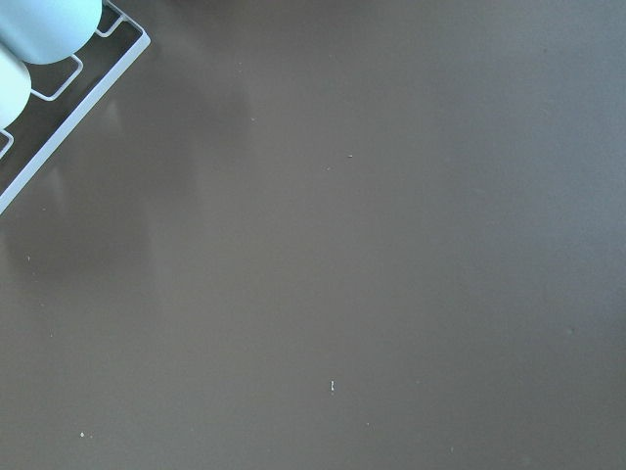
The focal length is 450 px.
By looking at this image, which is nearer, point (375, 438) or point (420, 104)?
point (375, 438)

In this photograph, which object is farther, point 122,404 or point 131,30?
point 131,30

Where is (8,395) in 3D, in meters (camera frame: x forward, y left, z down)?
(0.376, 0.254, 0.131)

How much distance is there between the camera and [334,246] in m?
0.39

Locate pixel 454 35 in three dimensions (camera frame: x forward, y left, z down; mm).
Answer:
(403, -125, -179)

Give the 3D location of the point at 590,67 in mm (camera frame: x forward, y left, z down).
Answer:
(399, -244, -150)

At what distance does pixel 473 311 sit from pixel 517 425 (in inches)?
3.83

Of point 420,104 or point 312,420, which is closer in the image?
point 312,420

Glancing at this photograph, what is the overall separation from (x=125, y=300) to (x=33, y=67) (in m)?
0.22

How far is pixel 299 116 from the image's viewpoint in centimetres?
39.8

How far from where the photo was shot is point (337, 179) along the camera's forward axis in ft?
1.28

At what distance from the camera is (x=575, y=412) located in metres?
0.37

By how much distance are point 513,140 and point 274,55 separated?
0.22 metres

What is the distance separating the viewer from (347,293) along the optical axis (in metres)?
0.38

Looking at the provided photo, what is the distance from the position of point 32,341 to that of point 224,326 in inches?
6.36

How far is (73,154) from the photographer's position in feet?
1.30

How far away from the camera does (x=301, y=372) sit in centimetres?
37.6

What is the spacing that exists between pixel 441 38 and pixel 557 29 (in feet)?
0.34

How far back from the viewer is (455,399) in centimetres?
37.2

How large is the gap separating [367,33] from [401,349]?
0.905ft

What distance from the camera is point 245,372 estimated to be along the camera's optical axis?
376 millimetres
